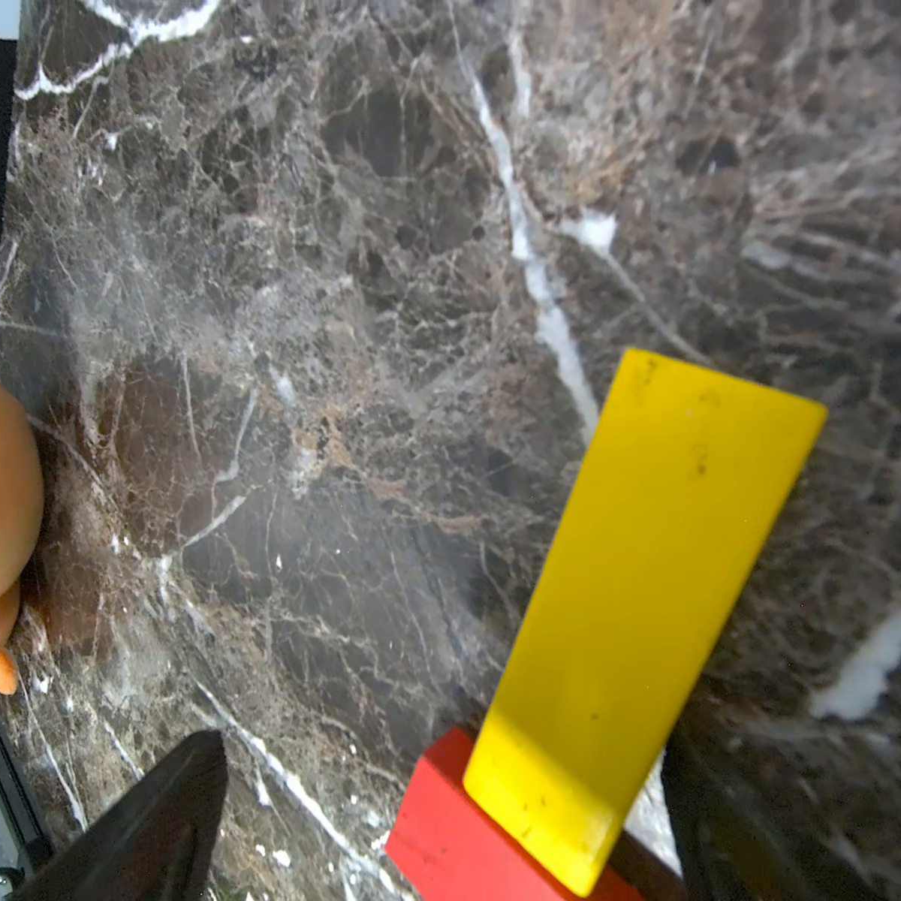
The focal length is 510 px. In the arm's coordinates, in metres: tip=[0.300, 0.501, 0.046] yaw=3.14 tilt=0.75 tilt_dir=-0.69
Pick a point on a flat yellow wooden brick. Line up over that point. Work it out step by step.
Flat yellow wooden brick: pixel (654, 592)
Spot straight below the gripper: (475, 723)
Offset right in the image ≈ 0.035 m
Offset up in the image ≈ 0.031 m
Image right, in the arm's axes = (cos(yaw), sin(yaw)) = (cos(3.14), sin(3.14)) = (-1.000, 0.002)
Image up, in the arm's axes = (-sin(yaw), cos(yaw)) = (-0.002, -1.000)
Move = offset right * image right + offset up * image up = 0.035 * (-1.000, 0.002) + 0.031 * (-0.002, -1.000) = (-0.035, -0.031) m
Goal = tip + move = (0.300, 0.501) + (-0.035, -0.031) = (0.265, 0.470) m
Length of the move = sqrt((-0.035)^2 + (-0.031)^2) = 0.047 m
Lined up before the move (within 0.02 m)? 0.047 >= 0.02, so no
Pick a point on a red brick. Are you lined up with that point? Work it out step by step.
Red brick: pixel (443, 843)
Spot straight below the gripper: (475, 723)
Offset right in the image ≈ -0.009 m
Offset up in the image ≈ -0.027 m
Image right, in the arm's axes = (cos(yaw), sin(yaw)) = (cos(3.14), sin(3.14)) = (-1.000, 0.002)
Image up, in the arm's axes = (-sin(yaw), cos(yaw)) = (-0.002, -1.000)
Move = offset right * image right + offset up * image up = -0.009 * (-1.000, 0.002) + (-0.027) * (-0.002, -1.000) = (0.009, 0.027) m
Goal = tip + move = (0.300, 0.501) + (0.009, 0.027) = (0.309, 0.528) m
Length of the move = sqrt(0.009^2 + 0.027^2) = 0.028 m
Lined up (within 0.02 m)? 0.028 >= 0.02, so no
